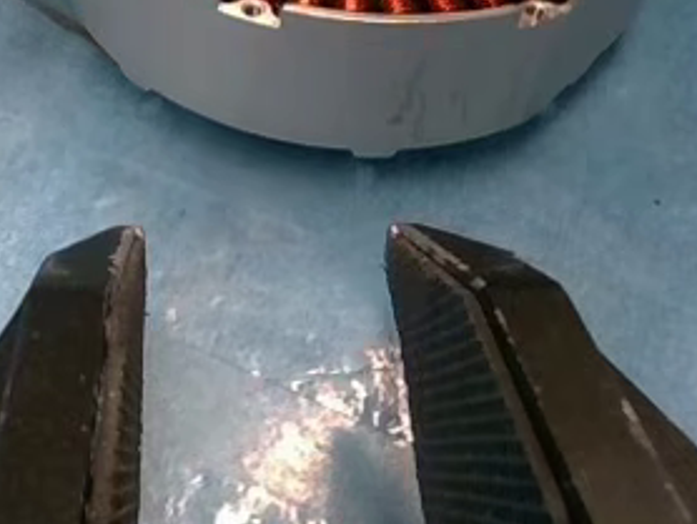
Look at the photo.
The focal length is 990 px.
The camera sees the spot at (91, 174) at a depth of 5.3 inches.
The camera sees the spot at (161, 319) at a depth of 4.9 inches.
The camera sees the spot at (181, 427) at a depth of 4.6 inches.
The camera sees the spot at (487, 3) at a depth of 5.1 inches.
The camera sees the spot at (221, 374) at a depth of 4.8 inches.
